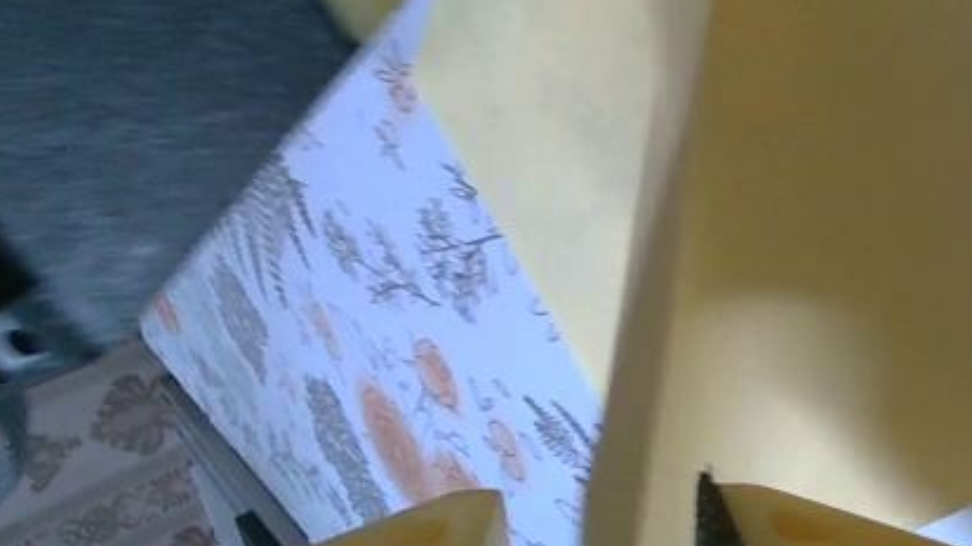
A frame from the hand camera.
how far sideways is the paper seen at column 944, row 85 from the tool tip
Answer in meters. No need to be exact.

right by 0.03 m

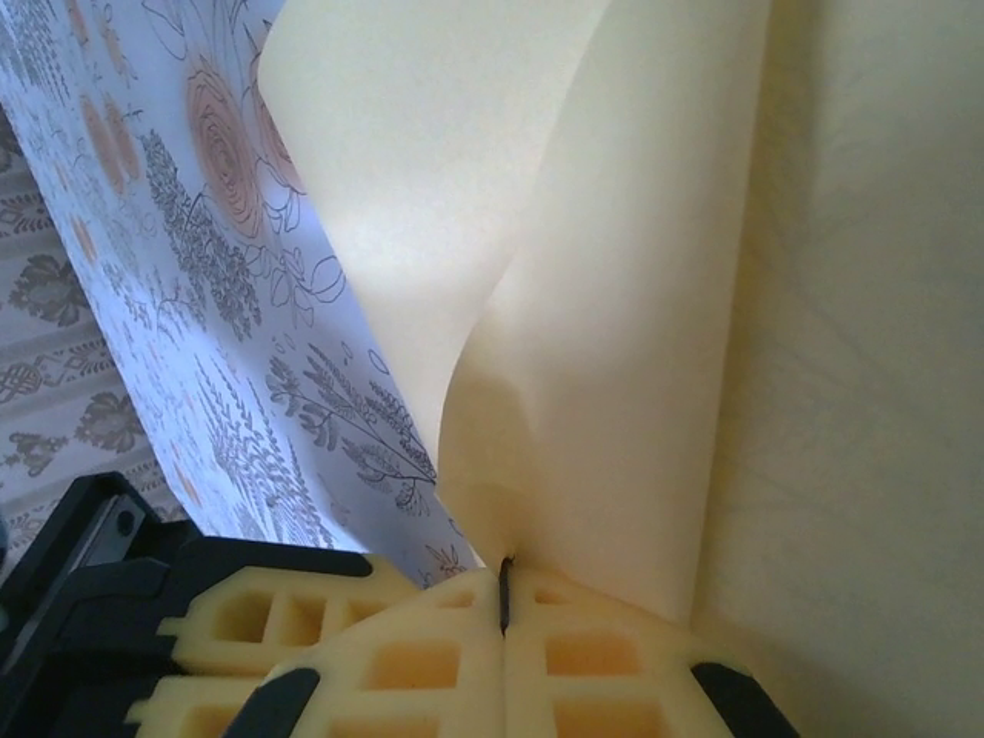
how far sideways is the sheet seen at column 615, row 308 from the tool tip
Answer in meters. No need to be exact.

right by 0.01 m

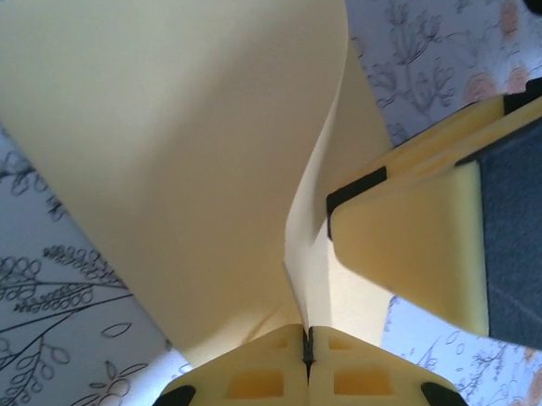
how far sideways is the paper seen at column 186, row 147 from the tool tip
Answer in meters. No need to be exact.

left by 0.03 m

